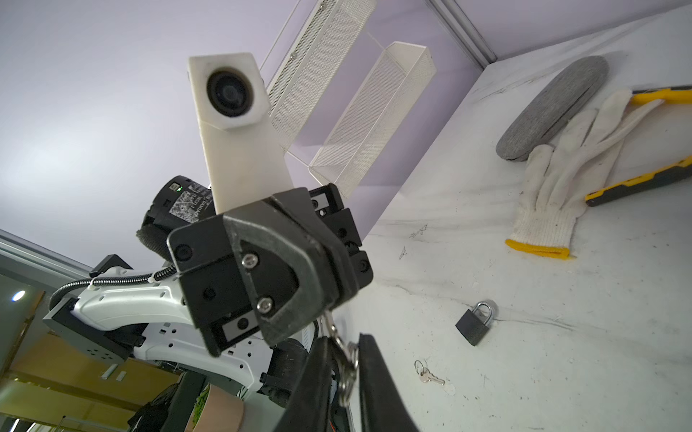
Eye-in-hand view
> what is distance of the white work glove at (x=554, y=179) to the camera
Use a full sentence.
The depth of the white work glove at (x=554, y=179) is 30.7 centimeters.
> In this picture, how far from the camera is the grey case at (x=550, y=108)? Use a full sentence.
The z-distance from the camera to the grey case at (x=550, y=108) is 34.3 centimeters.
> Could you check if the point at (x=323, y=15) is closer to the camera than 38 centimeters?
no
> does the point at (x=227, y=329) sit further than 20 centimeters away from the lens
no
